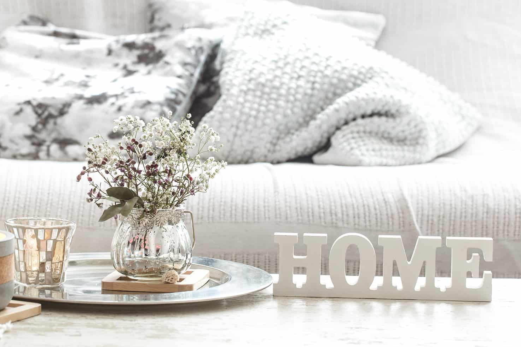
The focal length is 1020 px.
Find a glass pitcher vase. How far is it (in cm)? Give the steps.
Pixel: (152, 243)
Edges: (110, 256), (194, 231)
Apparent size = sqrt((194 - 110)^2 + (256 - 231)^2) = 88 px
Physical size ≈ 9.7 cm
Depth = focal length * physical size / apparent size = 1020 * 9.7 / 88 = 112.4 cm
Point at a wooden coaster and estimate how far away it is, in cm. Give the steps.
Pixel: (156, 285)
Edges: (102, 285), (207, 281)
Apparent size = sqrt((207 - 102)^2 + (285 - 281)^2) = 105 px
Physical size ≈ 11.7 cm
Depth = focal length * physical size / apparent size = 1020 * 11.7 / 105 = 113.7 cm
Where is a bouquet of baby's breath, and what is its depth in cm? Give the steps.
Pixel: (149, 165)
Edges: (76, 179), (221, 145)
Apparent size = sqrt((221 - 76)^2 + (179 - 145)^2) = 149 px
Physical size ≈ 16.8 cm
Depth = focal length * physical size / apparent size = 1020 * 16.8 / 149 = 115.0 cm
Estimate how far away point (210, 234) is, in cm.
159.3
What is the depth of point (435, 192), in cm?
162.7
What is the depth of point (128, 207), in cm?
111.6
